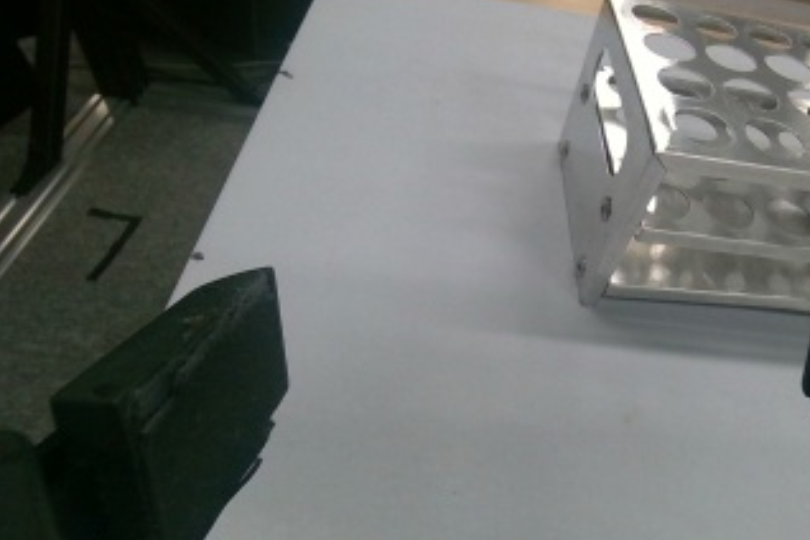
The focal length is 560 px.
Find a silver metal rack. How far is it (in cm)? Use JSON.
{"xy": [785, 151], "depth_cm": 16.6}
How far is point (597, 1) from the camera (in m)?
0.443
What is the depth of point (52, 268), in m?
0.982
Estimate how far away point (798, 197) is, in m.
0.181
